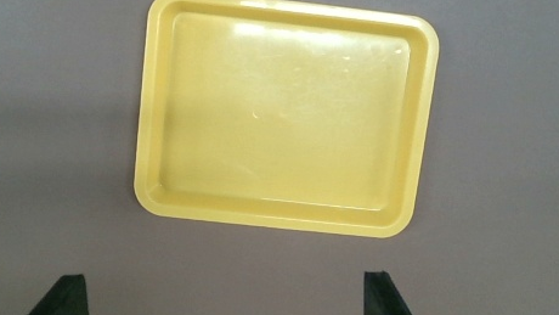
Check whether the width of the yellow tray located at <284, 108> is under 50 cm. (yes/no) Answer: yes
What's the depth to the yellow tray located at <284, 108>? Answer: 57.1 cm
